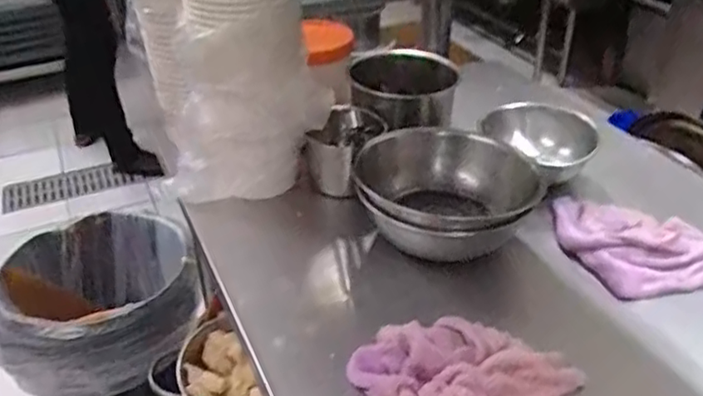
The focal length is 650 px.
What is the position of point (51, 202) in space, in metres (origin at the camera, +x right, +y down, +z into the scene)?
(-1.171, 0.018, 2.530)

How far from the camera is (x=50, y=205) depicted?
251.3cm

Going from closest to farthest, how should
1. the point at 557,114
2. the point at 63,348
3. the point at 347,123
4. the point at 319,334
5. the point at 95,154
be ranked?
the point at 319,334
the point at 347,123
the point at 557,114
the point at 63,348
the point at 95,154

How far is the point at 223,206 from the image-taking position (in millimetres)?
882

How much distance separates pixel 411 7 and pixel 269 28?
1332mm

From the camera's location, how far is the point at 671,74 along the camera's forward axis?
2.084 meters

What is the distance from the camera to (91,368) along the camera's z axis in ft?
3.770

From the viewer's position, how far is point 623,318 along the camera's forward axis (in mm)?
730

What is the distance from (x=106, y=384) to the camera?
1.186m

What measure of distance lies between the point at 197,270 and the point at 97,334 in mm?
202

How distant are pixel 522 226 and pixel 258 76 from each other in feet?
1.251

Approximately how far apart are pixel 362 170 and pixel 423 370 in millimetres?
301

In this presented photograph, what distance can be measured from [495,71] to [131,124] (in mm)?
1917

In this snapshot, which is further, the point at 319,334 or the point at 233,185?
the point at 233,185

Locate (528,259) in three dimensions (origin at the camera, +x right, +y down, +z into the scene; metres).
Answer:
(0.215, 0.075, 0.788)

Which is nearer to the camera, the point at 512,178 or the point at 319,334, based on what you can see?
the point at 319,334

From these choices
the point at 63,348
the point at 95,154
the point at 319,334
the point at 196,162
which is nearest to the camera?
the point at 319,334

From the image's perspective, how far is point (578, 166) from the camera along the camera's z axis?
0.881 metres

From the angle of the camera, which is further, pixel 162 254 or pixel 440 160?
pixel 162 254

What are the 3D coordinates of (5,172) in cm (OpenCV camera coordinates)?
(-139.9, -10.2, 261.6)

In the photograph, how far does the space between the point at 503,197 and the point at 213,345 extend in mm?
452

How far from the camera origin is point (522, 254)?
2.597ft

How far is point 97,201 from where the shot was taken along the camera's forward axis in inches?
96.88
